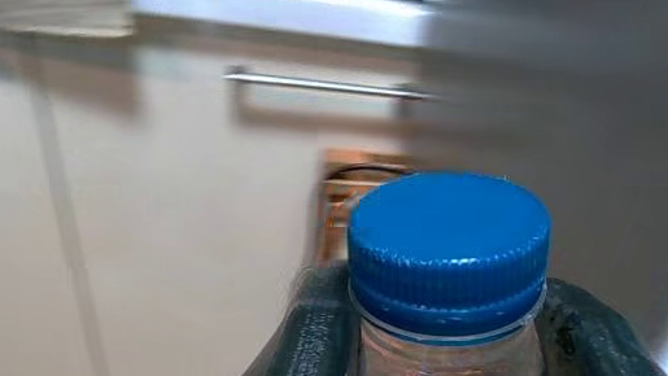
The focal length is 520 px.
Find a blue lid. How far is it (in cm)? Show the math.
Position in the image: (448, 248)
Edge pixels: (349, 249), (546, 259)
Size in the image = √((546 - 349)² + (259 - 249)²) = 197 px
Real size ≈ 2.8 cm
Depth = focal length · real size / size in the image = 520 · 2.8 / 197 = 7.4 cm
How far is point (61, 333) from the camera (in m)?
0.71
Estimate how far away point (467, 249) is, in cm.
6.8
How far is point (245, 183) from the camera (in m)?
0.63
